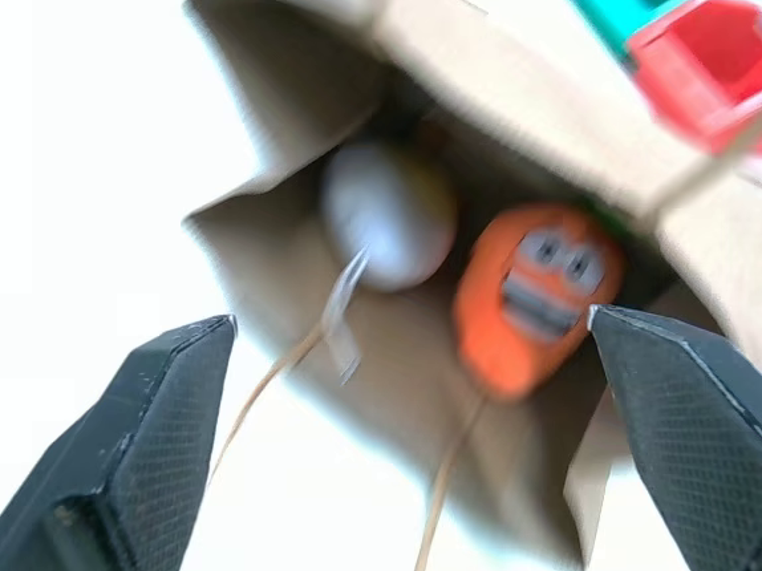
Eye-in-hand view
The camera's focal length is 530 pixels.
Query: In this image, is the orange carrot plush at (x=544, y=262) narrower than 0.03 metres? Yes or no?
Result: No.
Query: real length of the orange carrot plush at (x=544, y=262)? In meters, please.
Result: About 0.073 metres.
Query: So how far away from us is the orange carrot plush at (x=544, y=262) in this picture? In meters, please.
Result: About 0.193 metres.
